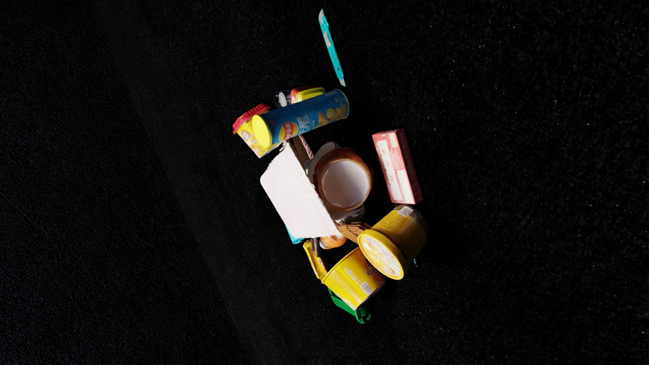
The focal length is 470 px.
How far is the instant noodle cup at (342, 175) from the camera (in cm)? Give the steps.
Opposite edges: (342, 147), (343, 211)
True size ≈ 13.7 cm
Size in the image = sqrt((343 - 342)^2 + (211 - 147)^2) = 64 px
Distance = focal length * true size / size in the image = 470 * 13.7 / 64 = 100.6 cm
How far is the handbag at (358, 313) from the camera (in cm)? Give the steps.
Opposite edges: (328, 288), (369, 321)
True size ≈ 14.9 cm
Size in the image = sqrt((369 - 328)^2 + (321 - 288)^2) = 53 px
Distance = focal length * true size / size in the image = 470 * 14.9 / 53 = 132.1 cm
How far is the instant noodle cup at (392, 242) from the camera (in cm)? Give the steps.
Opposite edges: (370, 263), (426, 222)
True size ≈ 14.0 cm
Size in the image = sqrt((426 - 370)^2 + (263 - 222)^2) = 69 px
Distance = focal length * true size / size in the image = 470 * 14.0 / 69 = 95.4 cm
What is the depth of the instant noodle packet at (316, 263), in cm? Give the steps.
Opposite edges: (306, 241), (323, 278)
True size ≈ 12.6 cm
Size in the image = sqrt((323 - 306)^2 + (278 - 241)^2) = 41 px
Distance = focal length * true size / size in the image = 470 * 12.6 / 41 = 144.4 cm
